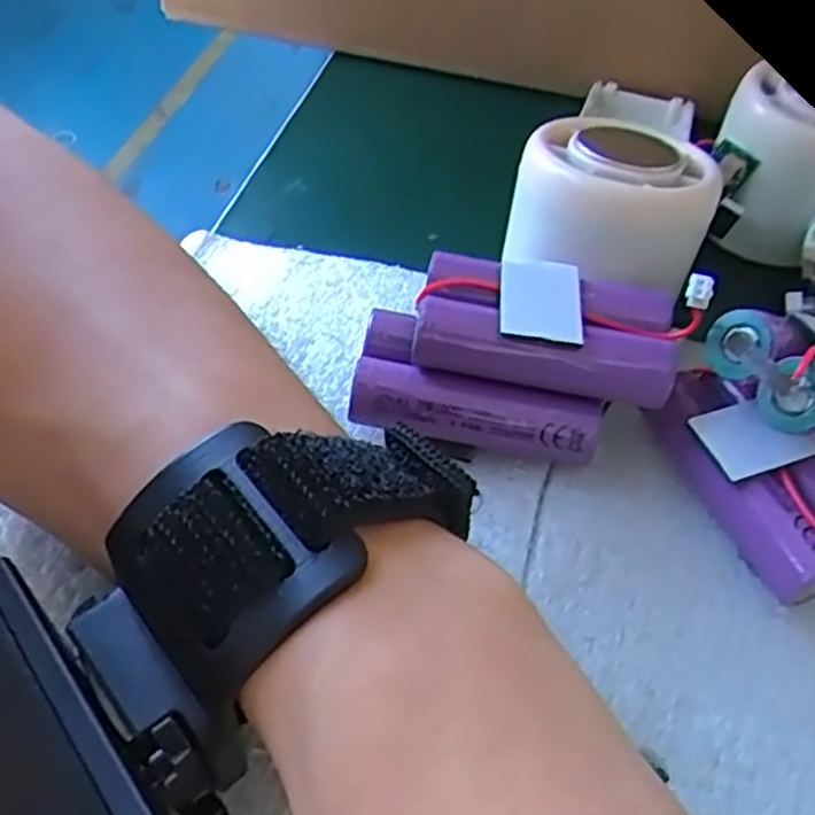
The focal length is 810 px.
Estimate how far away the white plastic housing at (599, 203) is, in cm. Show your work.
Opposite edges: (519, 162), (716, 209)
Actual span ≈ 6.0 cm
Span in the image = √((716 - 519)² + (209 - 162)²) = 203 px
Distance = focal length × actual span / span in the image = 810 × 6.0 / 203 = 23.9 cm
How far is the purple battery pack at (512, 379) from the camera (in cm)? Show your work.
Opposite edges: (365, 334), (670, 392)
Actual span ≈ 8.4 cm
Span in the image = √((670 - 365)² + (392 - 334)²) = 310 px
Distance = focal length × actual span / span in the image = 810 × 8.4 / 310 = 21.9 cm
